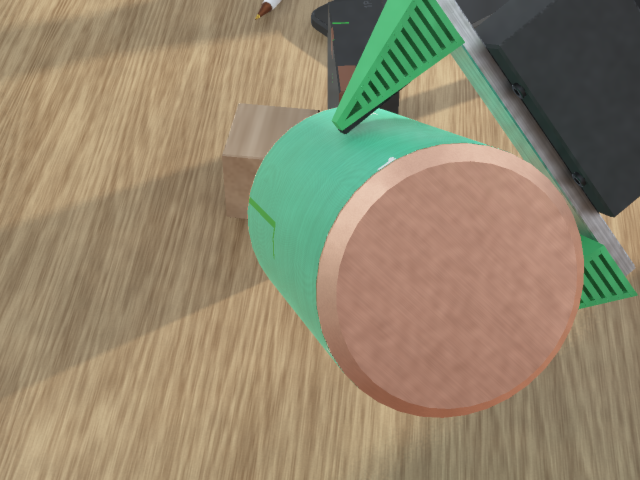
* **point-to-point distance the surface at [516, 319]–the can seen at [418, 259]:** 3.3 centimetres
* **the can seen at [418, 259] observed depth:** 28.3 centimetres
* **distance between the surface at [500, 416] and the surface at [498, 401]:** 16.7 centimetres
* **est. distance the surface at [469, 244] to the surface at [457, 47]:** 6.5 centimetres
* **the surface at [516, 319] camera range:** 29.3 centimetres
